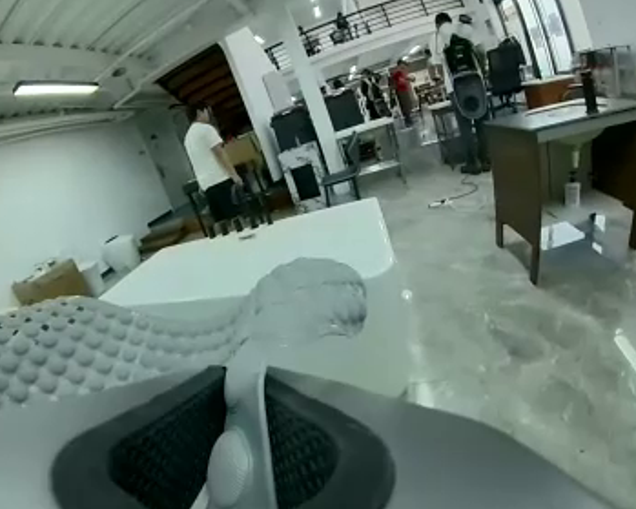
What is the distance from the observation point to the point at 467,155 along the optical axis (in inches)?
116.42

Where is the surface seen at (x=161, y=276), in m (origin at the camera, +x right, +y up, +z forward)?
(-0.793, -0.129, 1.253)

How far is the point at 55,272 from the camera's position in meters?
2.087

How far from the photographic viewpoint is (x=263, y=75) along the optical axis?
4.231 m

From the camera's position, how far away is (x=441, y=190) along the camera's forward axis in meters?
2.826

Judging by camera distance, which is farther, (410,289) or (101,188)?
(101,188)

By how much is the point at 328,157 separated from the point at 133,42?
2924mm

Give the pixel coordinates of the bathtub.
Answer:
(263, 265)

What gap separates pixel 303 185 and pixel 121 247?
276.2cm

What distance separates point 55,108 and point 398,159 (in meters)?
4.895

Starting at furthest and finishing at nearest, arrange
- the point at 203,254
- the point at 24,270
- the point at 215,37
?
the point at 215,37
the point at 24,270
the point at 203,254

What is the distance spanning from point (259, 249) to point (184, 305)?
44.9 centimetres

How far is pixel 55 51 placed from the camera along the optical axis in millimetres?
1466

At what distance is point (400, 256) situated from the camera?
1969mm

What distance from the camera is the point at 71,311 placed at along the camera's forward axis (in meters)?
0.287

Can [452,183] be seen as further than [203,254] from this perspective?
Yes

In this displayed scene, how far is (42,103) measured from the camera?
209.7cm

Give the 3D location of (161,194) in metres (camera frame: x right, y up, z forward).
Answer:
(-3.073, 1.191, 4.741)
